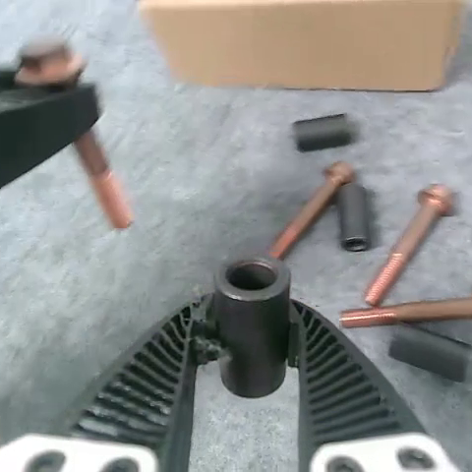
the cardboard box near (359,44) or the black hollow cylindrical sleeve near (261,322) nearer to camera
The black hollow cylindrical sleeve
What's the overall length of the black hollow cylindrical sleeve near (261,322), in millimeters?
41 mm
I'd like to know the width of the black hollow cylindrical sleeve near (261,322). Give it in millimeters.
19 mm
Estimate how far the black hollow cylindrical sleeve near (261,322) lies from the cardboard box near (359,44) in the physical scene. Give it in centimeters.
20.3 cm
